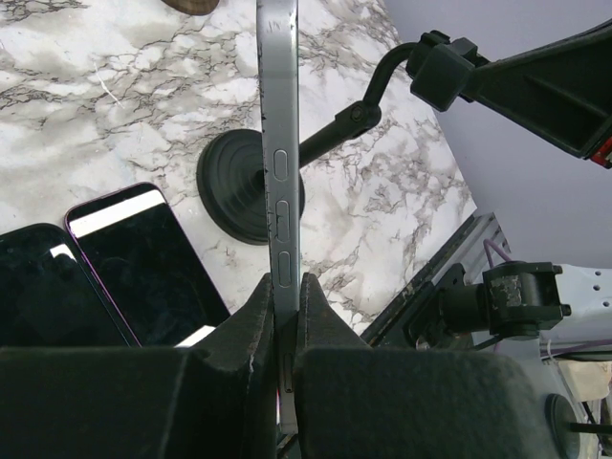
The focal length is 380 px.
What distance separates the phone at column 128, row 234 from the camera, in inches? 10.4 in
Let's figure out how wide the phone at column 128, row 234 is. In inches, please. 2.7 in
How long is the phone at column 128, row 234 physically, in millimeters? 116 mm
